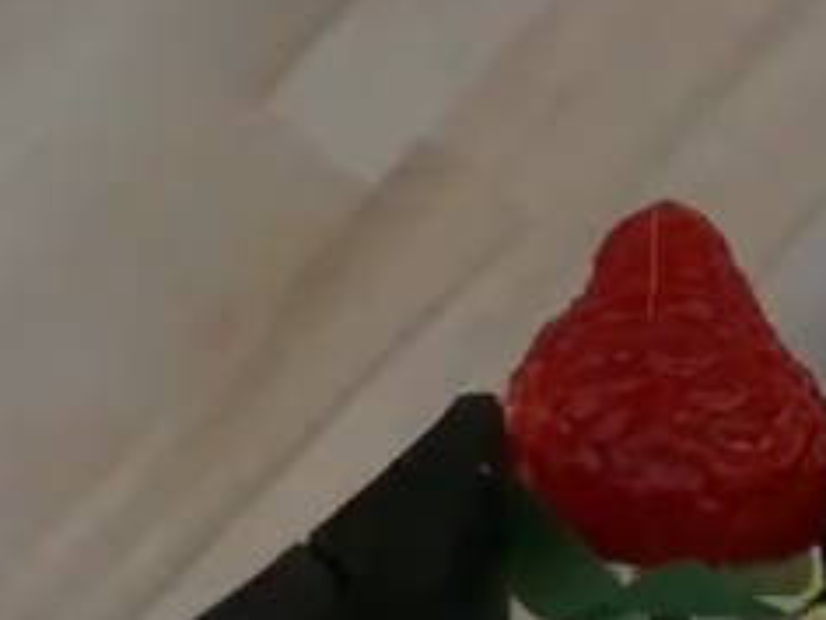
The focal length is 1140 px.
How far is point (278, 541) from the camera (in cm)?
22.1
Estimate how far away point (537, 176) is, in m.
0.19
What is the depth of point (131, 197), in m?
0.18
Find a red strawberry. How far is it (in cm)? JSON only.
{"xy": [670, 411], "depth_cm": 8.8}
